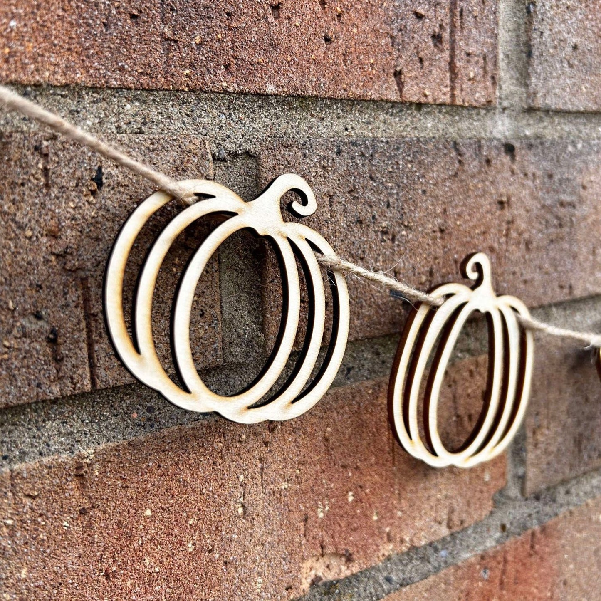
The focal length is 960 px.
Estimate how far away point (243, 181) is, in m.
0.29
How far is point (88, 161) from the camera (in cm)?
26.3
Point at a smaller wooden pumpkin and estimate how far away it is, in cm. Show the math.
Location: (446, 335)
Edges: (439, 467), (486, 256)
Size in the image = √((486 − 439)² + (467 − 256)²) = 216 px
True size ≈ 7.3 cm
Depth = focal length × true size ÷ size in the image = 960 × 7.3 ÷ 216 = 32.4 cm
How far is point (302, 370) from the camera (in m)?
0.28
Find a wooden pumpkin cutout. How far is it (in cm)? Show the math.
Location: (288, 253)
Edges: (134, 210), (325, 390)
Size in the image = √((325 − 134)² + (390 − 210)²) = 262 px
True size ≈ 7.3 cm
Depth = focal length × true size ÷ size in the image = 960 × 7.3 ÷ 262 = 26.7 cm
